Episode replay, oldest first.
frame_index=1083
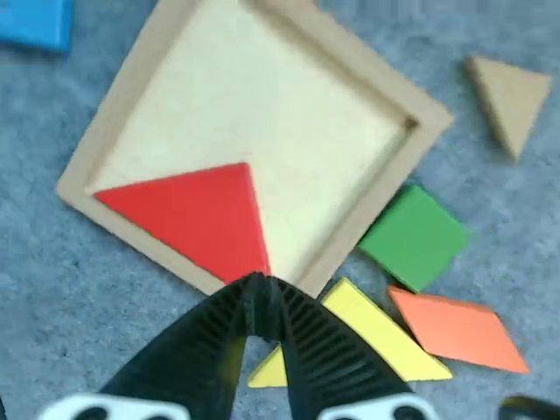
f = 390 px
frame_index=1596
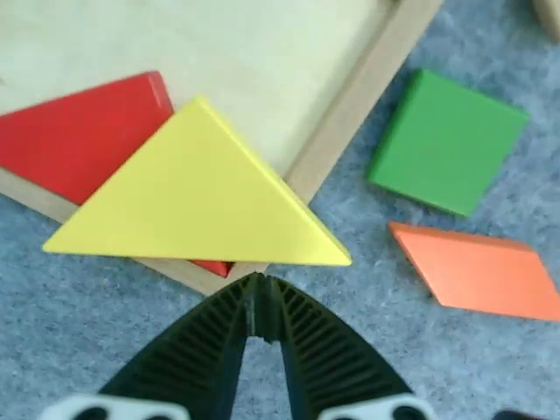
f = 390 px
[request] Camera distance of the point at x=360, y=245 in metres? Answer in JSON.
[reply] {"estimate_m": 0.137}
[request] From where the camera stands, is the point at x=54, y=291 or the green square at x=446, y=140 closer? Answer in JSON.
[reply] {"estimate": "green square at x=446, y=140"}
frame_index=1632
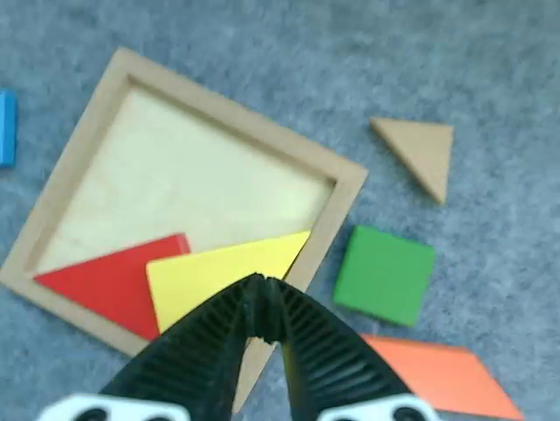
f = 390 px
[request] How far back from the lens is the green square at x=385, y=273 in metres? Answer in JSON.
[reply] {"estimate_m": 0.162}
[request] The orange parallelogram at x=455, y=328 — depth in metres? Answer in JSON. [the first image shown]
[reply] {"estimate_m": 0.172}
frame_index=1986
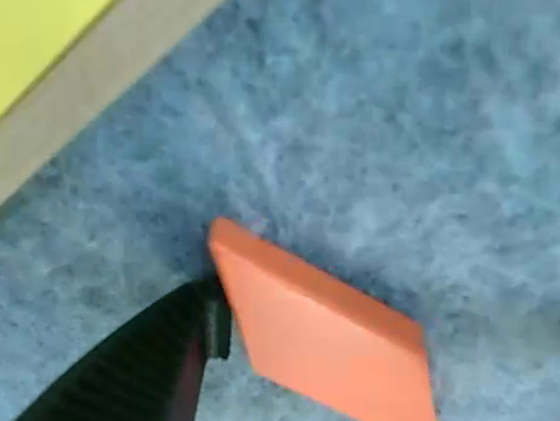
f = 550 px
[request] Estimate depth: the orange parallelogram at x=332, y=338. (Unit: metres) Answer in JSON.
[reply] {"estimate_m": 0.107}
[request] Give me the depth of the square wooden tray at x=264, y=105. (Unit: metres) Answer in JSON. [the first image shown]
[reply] {"estimate_m": 0.164}
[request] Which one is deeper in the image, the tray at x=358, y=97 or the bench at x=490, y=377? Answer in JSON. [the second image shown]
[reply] {"estimate": "bench"}
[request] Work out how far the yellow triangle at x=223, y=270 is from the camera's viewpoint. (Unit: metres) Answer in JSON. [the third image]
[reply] {"estimate_m": 0.164}
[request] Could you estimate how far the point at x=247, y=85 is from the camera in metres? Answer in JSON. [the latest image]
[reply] {"estimate_m": 0.089}
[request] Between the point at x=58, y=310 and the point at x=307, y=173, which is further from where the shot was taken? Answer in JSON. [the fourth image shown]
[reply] {"estimate": "point at x=58, y=310"}
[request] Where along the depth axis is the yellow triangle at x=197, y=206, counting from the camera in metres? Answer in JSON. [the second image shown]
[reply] {"estimate_m": 0.117}
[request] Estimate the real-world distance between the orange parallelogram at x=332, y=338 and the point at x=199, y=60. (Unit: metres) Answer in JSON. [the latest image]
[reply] {"estimate_m": 0.057}
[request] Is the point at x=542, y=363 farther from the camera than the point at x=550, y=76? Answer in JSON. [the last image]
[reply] {"estimate": true}
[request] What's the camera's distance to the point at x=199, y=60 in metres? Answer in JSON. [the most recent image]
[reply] {"estimate_m": 0.087}
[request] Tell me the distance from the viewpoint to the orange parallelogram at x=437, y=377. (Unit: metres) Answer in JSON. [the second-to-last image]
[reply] {"estimate_m": 0.160}
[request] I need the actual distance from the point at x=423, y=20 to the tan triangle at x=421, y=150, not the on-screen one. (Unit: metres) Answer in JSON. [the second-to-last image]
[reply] {"estimate_m": 0.060}
